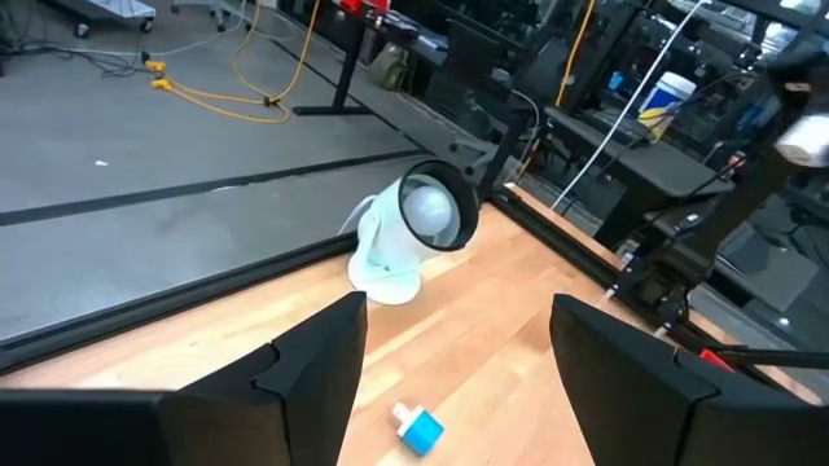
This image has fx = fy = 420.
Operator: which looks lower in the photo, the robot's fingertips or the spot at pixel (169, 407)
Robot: The spot at pixel (169, 407).
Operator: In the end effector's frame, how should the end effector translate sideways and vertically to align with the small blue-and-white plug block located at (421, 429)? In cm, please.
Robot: 0.8cm to the left / 25.1cm down.
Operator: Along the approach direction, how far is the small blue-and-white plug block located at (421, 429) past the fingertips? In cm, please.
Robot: About 21.4cm.
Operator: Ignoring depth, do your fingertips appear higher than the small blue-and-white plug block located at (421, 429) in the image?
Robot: Yes.
